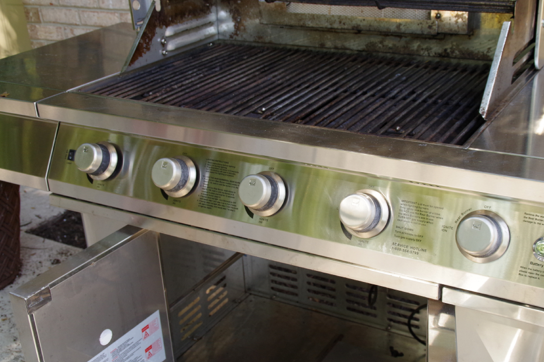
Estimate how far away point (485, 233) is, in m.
0.91
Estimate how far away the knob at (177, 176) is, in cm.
117.6
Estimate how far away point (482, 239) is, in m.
0.91
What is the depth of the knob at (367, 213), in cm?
101.8
